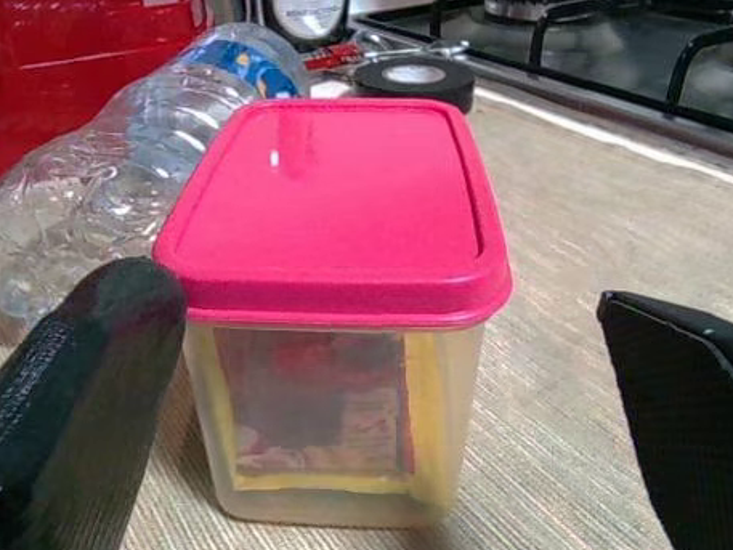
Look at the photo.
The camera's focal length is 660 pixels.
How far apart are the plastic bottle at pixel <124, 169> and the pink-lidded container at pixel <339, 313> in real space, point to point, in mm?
102

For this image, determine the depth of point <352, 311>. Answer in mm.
114

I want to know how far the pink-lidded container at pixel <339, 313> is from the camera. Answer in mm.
114

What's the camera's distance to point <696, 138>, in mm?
332

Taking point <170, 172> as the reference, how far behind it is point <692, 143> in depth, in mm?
146

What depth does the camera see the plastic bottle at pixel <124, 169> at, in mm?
182

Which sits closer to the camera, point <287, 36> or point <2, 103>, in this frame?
point <2, 103>

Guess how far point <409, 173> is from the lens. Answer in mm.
150

